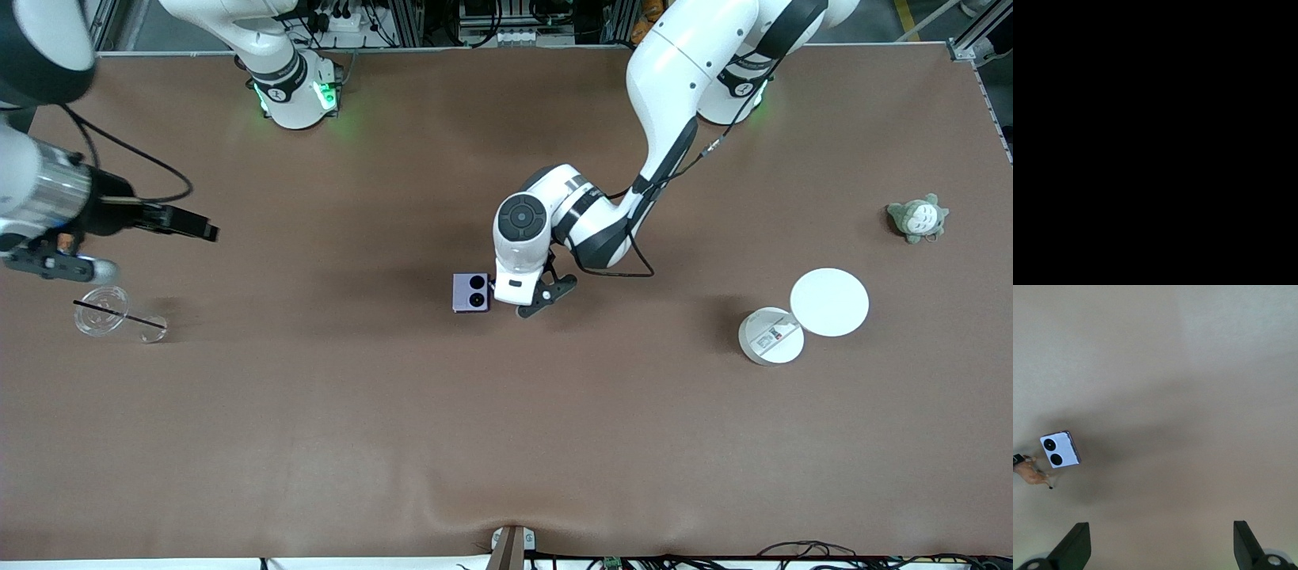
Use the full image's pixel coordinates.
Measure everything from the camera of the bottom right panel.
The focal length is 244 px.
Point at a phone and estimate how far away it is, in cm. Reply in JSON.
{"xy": [1060, 450], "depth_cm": 58.1}
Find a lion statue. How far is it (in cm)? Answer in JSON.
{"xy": [1032, 473], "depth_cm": 59.5}
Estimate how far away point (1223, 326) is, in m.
0.46
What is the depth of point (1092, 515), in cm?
66.0
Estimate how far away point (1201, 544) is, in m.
0.65
